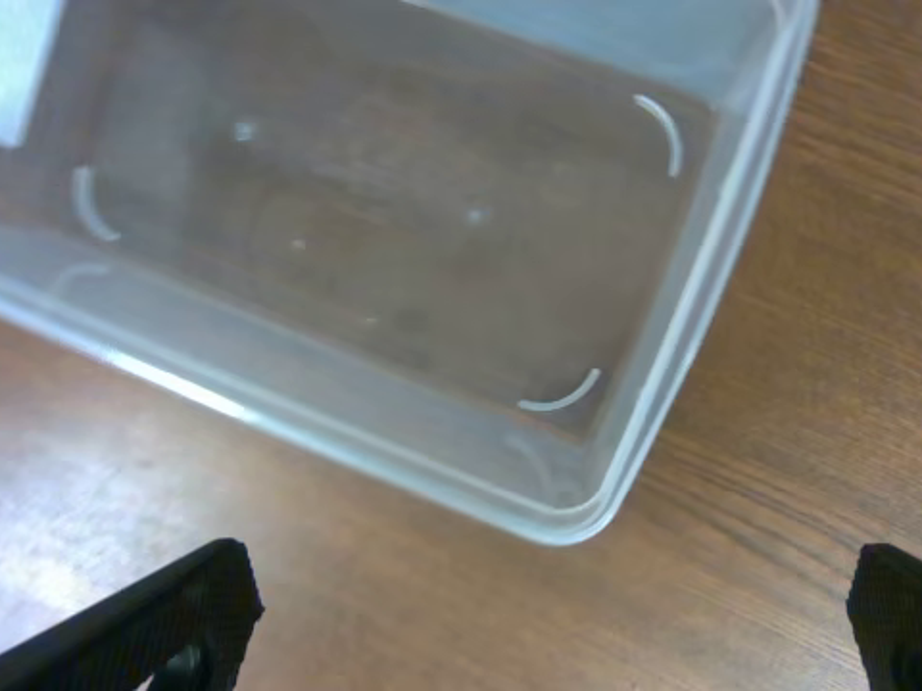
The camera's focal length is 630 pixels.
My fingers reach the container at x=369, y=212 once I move 8.5 cm left, 0.5 cm up and 22.3 cm forward.
